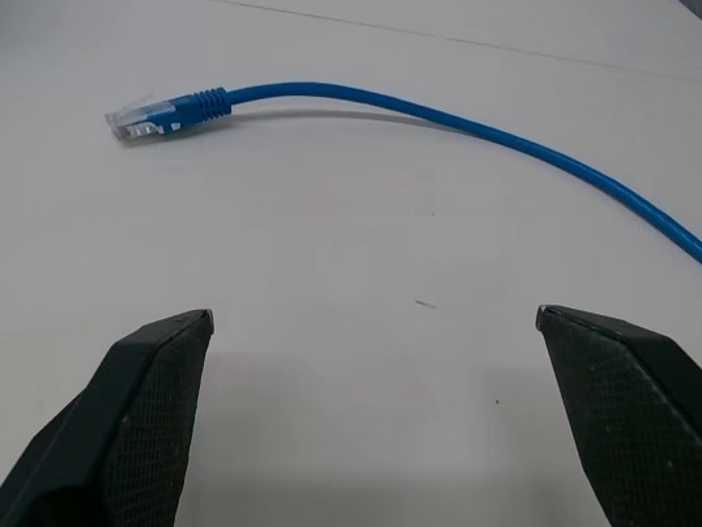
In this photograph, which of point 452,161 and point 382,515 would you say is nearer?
point 382,515

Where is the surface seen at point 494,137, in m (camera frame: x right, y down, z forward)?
(0.058, -0.051, 0.214)

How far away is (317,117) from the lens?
0.206m

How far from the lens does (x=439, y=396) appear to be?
12.6 cm

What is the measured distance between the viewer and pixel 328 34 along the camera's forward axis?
26.0cm

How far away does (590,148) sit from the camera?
0.228 m

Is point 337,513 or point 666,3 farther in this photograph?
point 666,3

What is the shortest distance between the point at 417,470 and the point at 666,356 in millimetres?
59

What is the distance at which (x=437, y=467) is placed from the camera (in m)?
0.114

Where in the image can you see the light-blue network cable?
(433,115)

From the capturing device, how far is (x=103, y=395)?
0.064m

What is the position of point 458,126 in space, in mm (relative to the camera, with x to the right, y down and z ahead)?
(43, -56, 214)

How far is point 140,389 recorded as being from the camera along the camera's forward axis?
0.216 feet

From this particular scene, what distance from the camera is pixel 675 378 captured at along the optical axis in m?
0.070

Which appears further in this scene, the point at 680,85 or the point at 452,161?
the point at 680,85

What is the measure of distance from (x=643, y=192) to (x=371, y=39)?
0.145 m

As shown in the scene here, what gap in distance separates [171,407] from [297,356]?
2.09 inches

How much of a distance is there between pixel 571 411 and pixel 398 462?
0.041 m
